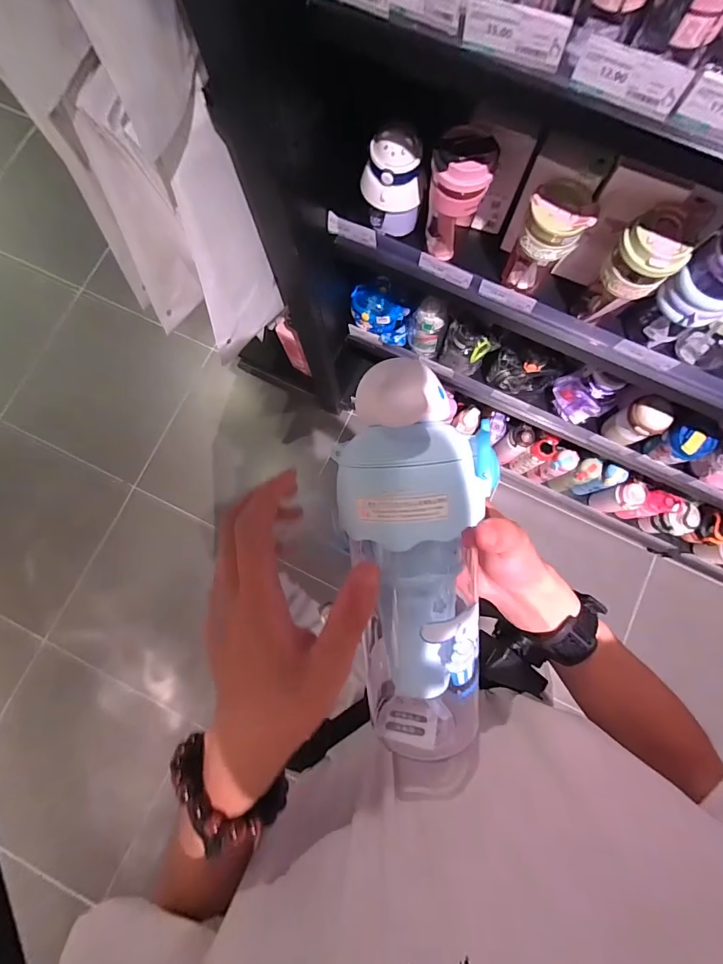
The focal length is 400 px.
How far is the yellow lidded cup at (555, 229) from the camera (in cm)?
62.7
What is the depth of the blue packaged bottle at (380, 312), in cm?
100.3
